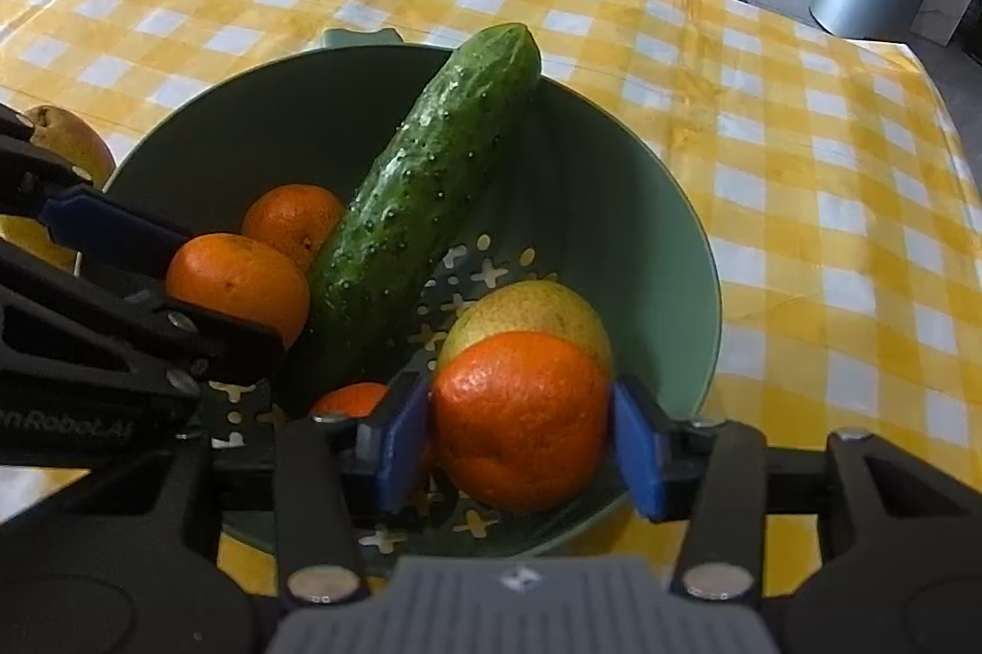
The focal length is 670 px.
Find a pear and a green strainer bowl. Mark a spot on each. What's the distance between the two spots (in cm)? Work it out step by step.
Pear: at (533, 307), depth ≈ 20.8 cm
Green strainer bowl: at (622, 237), depth ≈ 24.7 cm
Difference across the image ≈ 4.0 cm
Depth difference = 24.7 - 20.8 = 3.9 cm
Total distance = √(difference across the image² + depth difference²) = √(4.0² + 3.9²) = 5.6 cm
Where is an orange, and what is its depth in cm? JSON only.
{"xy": [236, 285], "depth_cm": 17.3}
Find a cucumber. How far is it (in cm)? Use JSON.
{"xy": [425, 183], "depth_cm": 22.1}
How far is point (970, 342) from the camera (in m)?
0.306
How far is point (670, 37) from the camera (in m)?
0.447
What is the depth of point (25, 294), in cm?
9.4
